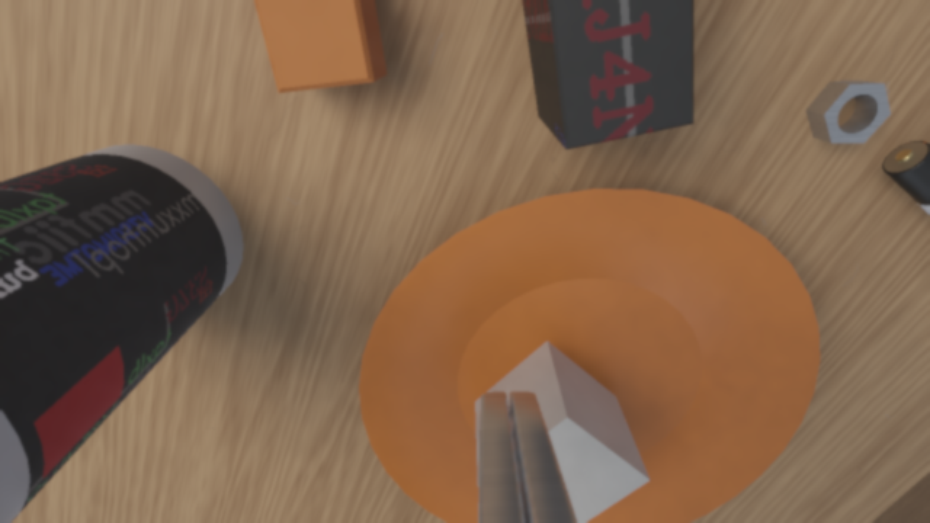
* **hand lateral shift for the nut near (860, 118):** Right 12.7 centimetres.
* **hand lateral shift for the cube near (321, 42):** Left 5.0 centimetres.
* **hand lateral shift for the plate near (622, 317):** Right 5.7 centimetres.
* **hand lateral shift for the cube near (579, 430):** Right 3.0 centimetres.
